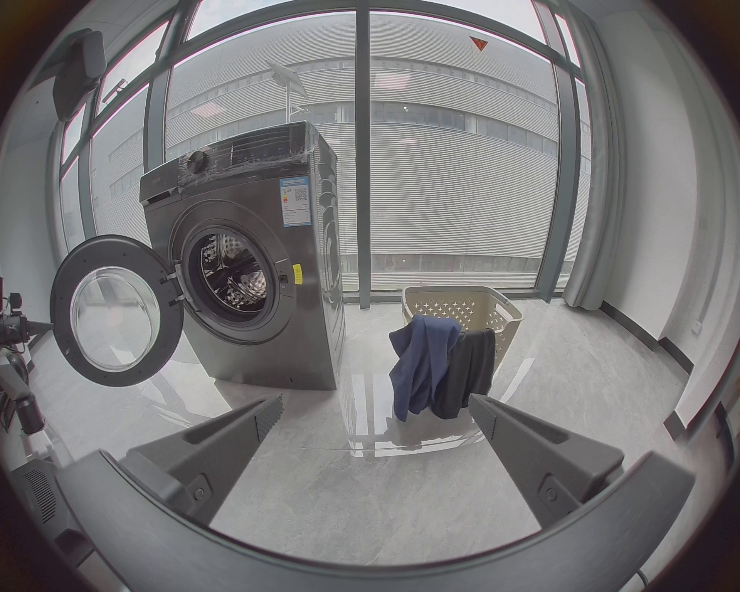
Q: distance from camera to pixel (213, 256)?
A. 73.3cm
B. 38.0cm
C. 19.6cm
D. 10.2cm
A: A. 73.3cm
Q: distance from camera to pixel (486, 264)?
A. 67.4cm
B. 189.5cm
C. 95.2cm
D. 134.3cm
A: D. 134.3cm
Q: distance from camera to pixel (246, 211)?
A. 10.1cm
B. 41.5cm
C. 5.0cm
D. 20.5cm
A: B. 41.5cm
